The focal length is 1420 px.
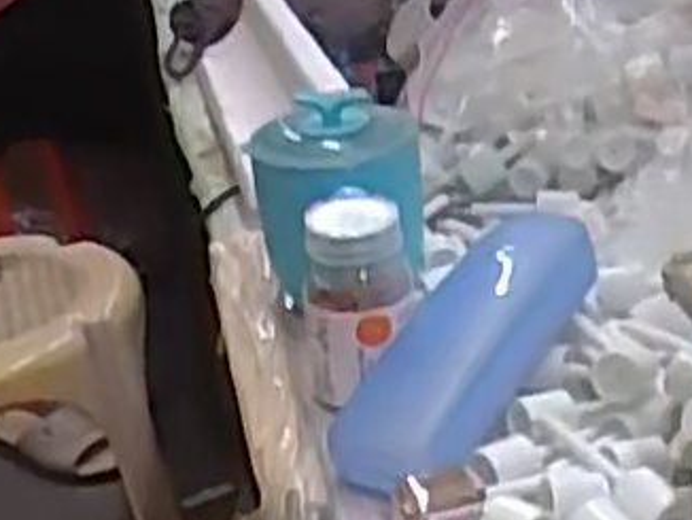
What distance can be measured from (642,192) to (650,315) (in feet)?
0.25

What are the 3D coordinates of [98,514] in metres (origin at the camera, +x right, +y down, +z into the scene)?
(-0.333, 0.342, 1.919)

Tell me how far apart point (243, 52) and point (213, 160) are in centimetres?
13.4

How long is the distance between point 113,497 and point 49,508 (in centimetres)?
11.2

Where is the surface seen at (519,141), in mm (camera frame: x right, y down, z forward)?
(95, -65, 778)

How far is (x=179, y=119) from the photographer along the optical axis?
45.87 inches

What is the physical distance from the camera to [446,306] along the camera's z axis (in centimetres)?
60.0

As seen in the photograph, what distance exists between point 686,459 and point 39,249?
3.689ft

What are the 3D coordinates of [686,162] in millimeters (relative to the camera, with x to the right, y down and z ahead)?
(145, -41, 603)

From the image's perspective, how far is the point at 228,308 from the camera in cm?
71.0

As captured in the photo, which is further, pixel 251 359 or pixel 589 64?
pixel 589 64

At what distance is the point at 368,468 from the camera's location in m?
0.54

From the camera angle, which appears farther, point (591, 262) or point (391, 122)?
point (391, 122)

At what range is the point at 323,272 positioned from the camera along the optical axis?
22.97 inches

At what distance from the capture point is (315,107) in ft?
2.19

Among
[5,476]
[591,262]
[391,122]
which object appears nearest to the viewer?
[591,262]

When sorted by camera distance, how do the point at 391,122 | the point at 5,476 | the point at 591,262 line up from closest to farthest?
1. the point at 591,262
2. the point at 391,122
3. the point at 5,476

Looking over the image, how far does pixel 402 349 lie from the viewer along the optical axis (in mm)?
586

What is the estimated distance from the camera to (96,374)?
138.9cm

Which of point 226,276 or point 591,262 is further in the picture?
point 226,276

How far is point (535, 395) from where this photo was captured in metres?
0.56

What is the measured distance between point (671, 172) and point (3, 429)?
157.7cm

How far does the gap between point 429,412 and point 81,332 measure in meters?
0.92
